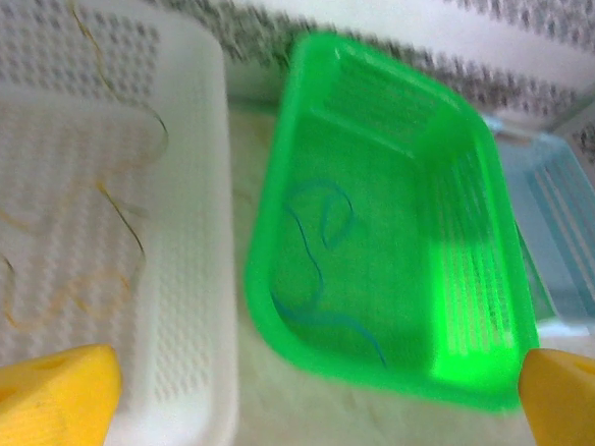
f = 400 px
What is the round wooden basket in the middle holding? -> The basket in the middle isn't round or wooden; it's a roughly rectangular plastic one, and it holds thin blue string or wire.
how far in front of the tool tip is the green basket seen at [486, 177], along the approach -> Approximately 363 mm.
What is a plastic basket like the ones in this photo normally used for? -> It is normally used for holding and organising small items.
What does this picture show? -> A blurry view from above shows a white basket and a green basket with thin strings or wires in them, a pale bluish basket to the right, and yellow gripper fingertips at the bottom corners.
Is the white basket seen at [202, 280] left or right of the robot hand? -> Left.
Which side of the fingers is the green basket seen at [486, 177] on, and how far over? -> 190 mm to the right.
